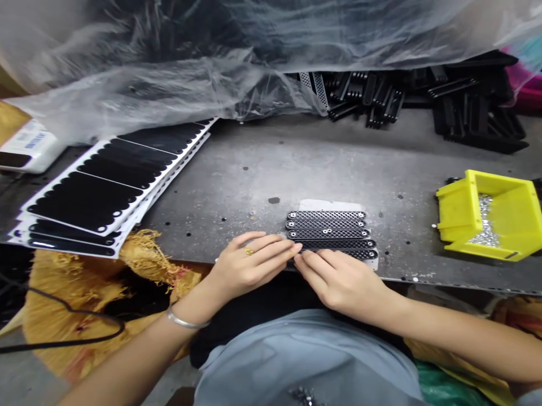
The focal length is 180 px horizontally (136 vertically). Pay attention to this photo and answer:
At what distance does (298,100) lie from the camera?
0.37m

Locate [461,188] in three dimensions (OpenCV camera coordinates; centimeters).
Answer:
(33.7, -3.4, 27.4)

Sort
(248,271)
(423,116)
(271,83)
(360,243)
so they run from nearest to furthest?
(248,271) < (360,243) < (271,83) < (423,116)

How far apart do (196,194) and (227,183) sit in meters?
0.06

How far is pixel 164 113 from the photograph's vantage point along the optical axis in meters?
0.34

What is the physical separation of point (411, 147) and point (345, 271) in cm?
42.2

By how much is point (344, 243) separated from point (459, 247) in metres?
0.19

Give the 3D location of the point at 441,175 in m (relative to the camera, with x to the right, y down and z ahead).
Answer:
(0.378, -0.079, 0.351)

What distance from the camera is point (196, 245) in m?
0.32

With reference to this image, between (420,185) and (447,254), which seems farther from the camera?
(420,185)

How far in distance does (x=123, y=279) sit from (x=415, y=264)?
2.211 feet

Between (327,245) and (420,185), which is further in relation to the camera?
(420,185)

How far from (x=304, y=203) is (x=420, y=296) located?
52.8 cm

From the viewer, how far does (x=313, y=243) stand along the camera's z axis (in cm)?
27.4

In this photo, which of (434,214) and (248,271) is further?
(434,214)

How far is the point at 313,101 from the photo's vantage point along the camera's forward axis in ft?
1.25

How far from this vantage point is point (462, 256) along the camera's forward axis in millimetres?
283

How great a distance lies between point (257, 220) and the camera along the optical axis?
13.00 inches

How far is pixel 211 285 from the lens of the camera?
0.24 meters

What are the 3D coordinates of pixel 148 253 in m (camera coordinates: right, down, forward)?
(-0.189, 0.105, 0.310)

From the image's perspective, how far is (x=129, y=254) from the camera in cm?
31.0

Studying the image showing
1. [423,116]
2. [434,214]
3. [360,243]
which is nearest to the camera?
[360,243]

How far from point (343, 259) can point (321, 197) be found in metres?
0.17
